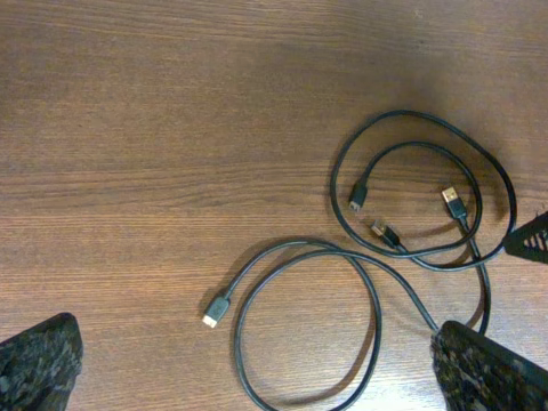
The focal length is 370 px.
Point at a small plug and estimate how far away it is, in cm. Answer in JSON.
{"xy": [217, 307], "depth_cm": 31.6}
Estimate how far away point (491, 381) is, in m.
0.07
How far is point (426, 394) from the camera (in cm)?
34.3
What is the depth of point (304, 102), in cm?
37.8
